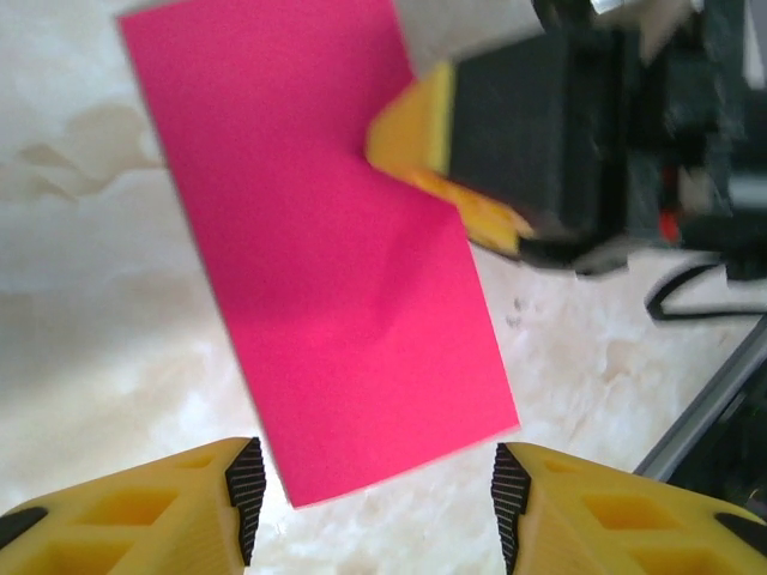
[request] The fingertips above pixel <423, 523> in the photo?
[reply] yes
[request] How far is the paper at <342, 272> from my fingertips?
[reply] approximately 95 mm
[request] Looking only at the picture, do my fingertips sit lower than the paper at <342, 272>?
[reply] yes
